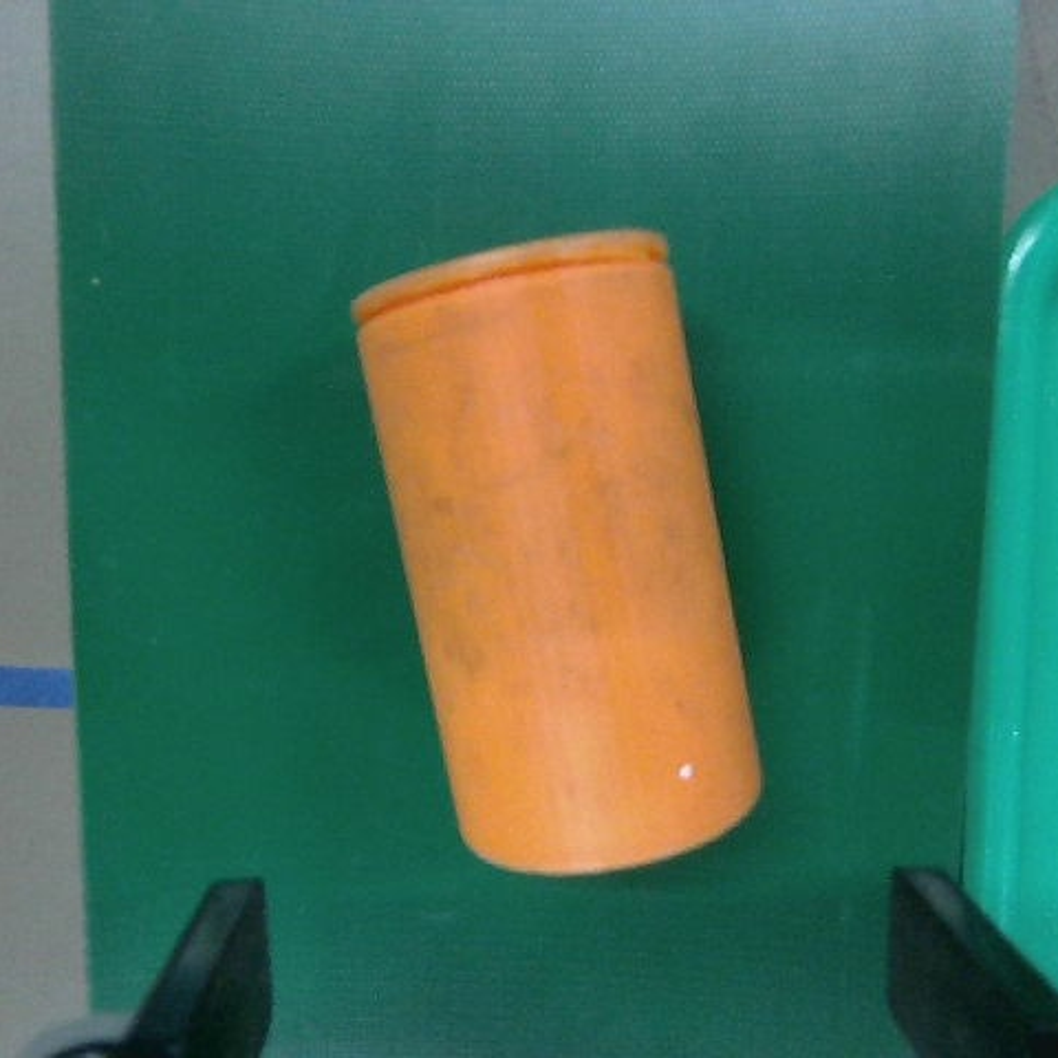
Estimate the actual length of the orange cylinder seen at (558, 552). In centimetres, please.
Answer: 8.2 centimetres.
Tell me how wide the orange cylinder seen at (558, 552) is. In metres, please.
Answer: 0.044 metres.
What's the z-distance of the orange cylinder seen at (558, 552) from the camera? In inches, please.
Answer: 5.3 inches.
